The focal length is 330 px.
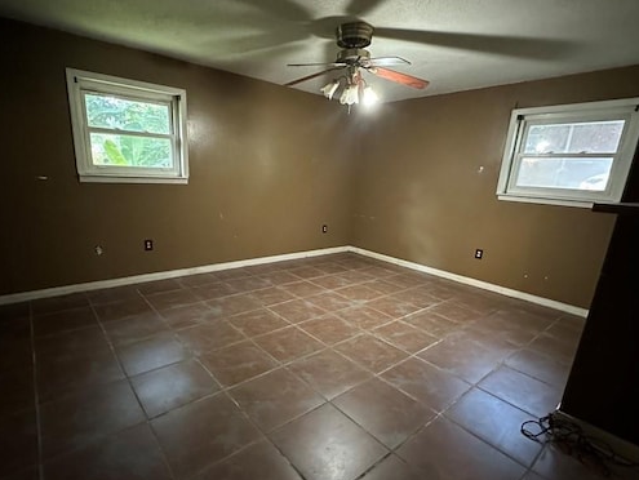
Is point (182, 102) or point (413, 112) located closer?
point (182, 102)

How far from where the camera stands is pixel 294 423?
1.62 meters

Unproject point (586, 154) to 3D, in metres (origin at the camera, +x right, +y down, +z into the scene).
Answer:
(2.59, -0.82, 3.49)

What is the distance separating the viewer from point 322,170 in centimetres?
497

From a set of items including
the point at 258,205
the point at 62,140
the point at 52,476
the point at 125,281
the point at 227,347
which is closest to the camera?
the point at 52,476

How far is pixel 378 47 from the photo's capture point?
2.94 metres

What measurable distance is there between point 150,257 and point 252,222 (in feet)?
4.44

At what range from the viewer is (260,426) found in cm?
158

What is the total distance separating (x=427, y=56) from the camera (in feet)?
10.2

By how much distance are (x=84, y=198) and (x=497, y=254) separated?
14.8 feet

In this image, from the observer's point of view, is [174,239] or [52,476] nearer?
[52,476]

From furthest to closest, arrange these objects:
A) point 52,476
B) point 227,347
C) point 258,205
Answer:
point 258,205
point 227,347
point 52,476

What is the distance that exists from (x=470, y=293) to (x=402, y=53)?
8.69 feet

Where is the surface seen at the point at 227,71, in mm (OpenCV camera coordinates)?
(-1066, -1899, 3739)

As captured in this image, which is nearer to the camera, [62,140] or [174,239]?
[62,140]

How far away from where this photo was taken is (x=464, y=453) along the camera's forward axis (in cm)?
155

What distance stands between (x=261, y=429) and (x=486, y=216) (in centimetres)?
363

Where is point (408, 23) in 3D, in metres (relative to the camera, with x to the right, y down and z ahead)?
(0.61, -1.53, 2.48)

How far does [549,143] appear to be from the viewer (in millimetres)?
3753

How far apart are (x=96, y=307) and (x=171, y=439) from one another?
1888mm

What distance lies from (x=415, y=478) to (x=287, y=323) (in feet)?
5.17

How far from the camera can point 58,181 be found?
283 centimetres

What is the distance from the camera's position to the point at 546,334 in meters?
2.95
